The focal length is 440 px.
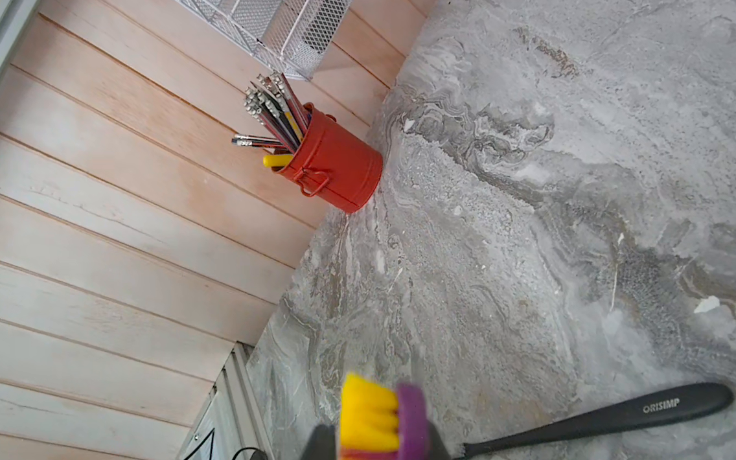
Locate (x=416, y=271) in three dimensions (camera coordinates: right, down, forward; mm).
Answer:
(49, 38, 449)

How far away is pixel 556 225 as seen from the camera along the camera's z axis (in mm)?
336

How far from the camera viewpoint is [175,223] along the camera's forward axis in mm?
630

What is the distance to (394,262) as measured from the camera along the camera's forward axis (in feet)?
1.59

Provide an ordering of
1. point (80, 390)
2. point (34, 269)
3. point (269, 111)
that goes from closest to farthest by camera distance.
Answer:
point (269, 111)
point (34, 269)
point (80, 390)

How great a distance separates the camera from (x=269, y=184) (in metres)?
0.67

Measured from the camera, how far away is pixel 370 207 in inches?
22.51

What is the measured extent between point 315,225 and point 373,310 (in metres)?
0.27

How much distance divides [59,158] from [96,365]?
276 millimetres

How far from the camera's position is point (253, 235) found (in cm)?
68.2

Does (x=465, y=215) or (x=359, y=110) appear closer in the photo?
(x=465, y=215)

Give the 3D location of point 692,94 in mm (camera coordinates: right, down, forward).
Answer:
(221, -86, 286)

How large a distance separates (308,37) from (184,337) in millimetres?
453

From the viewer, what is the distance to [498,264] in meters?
0.37

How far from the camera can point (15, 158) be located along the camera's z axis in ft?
1.76

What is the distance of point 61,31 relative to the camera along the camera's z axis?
52.2 cm

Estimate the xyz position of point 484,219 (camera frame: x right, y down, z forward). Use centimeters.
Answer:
(10.7, -1.0, 39.9)

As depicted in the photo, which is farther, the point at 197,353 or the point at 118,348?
the point at 197,353

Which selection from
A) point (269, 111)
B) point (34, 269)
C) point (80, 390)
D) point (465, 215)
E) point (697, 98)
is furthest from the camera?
point (80, 390)

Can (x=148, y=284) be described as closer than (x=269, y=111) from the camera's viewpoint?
No

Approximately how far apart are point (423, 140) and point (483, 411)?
0.30 metres

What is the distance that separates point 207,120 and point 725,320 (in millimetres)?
596

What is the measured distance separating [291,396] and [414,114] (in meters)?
0.37
